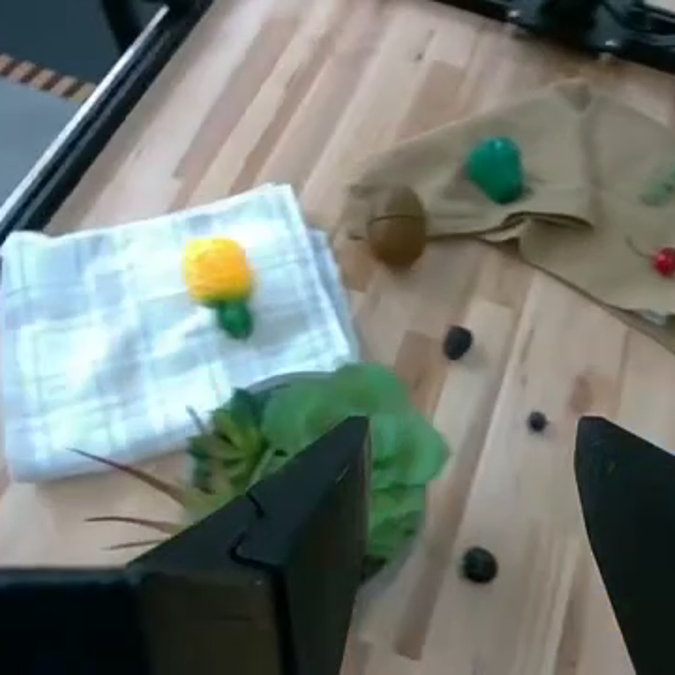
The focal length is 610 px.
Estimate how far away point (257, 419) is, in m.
0.317
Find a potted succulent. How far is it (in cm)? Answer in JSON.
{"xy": [278, 415], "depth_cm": 30.6}
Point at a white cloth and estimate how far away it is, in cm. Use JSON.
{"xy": [119, 355], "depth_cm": 44.8}
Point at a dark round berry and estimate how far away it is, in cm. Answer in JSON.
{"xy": [477, 559], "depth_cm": 42.0}
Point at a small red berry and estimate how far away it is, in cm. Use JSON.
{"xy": [664, 259], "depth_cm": 53.8}
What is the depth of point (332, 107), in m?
0.598
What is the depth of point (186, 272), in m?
0.443
